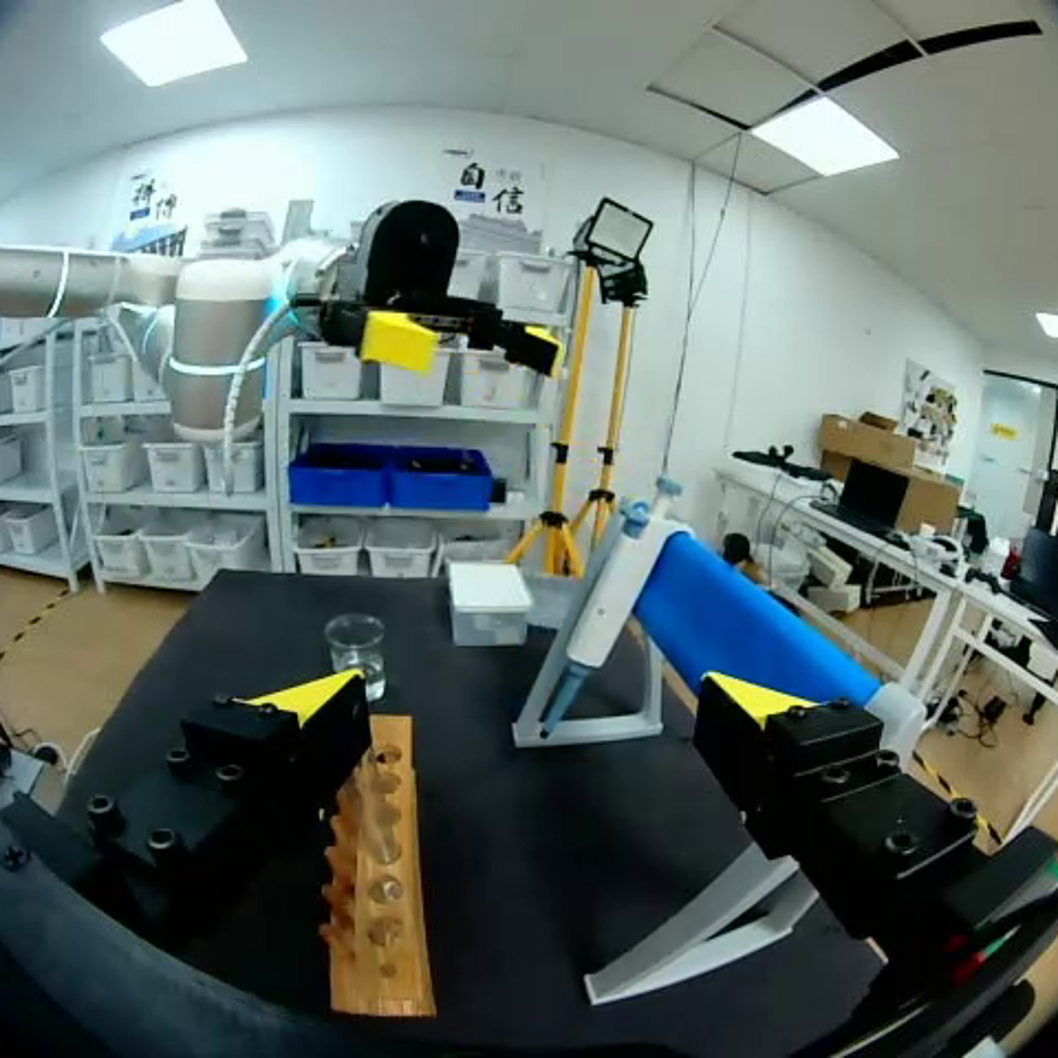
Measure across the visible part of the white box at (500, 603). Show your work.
True size: about 10.2 cm
Edge pixels: (452, 603), (530, 603)
Size in pixels = 530 - 452 = 78 px
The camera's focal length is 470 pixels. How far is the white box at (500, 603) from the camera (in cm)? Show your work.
Distance = focal length * true size / size in pixels = 470 * 10.2 / 78 = 61.5 cm
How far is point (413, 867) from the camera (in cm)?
21.9
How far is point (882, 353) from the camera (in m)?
2.876
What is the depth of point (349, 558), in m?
1.951
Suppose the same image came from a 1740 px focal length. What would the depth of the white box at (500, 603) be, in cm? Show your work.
Distance = focal length * true size / size in pixels = 1740 * 10.2 / 78 = 227.5 cm
